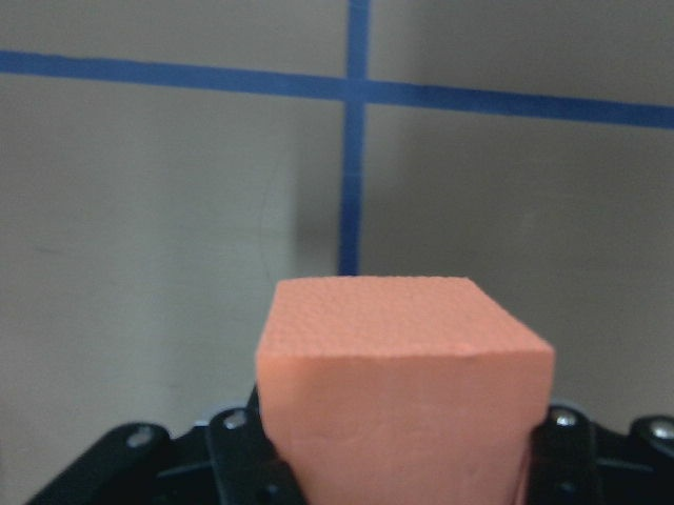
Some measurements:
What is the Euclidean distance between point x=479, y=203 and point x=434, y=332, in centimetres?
14.7 centimetres.
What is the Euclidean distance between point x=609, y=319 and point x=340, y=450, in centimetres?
19.9 centimetres.
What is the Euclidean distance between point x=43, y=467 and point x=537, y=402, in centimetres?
27.2 centimetres.
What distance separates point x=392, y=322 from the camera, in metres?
0.108 metres.
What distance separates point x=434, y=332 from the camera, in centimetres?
10.2 centimetres.
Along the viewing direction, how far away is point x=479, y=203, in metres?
0.236 metres.
